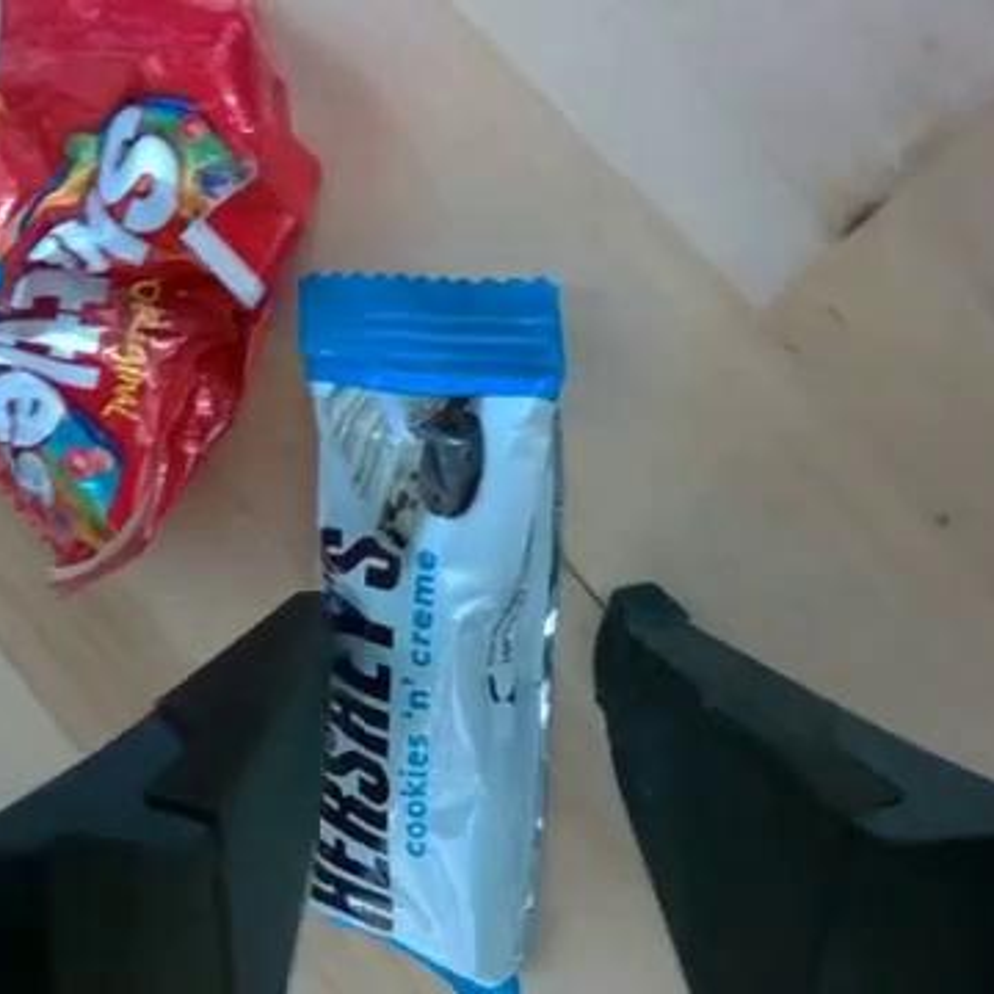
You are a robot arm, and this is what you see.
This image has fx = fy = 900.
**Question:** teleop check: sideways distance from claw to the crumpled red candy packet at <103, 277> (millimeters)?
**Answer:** Left by 43 mm.

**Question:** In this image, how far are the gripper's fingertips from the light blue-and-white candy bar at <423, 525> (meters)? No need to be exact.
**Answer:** About 0.02 m.

